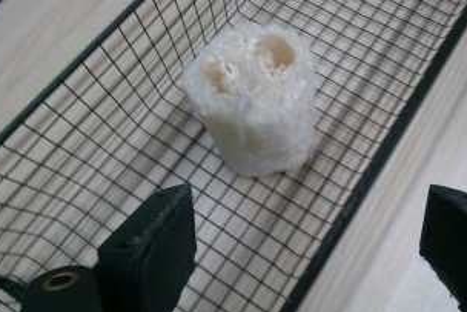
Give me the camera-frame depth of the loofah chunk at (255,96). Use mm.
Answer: Maybe 140 mm.
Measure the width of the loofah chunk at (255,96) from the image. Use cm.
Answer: 5.7 cm wide.
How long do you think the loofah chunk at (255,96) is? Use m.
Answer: I'd say 0.083 m.
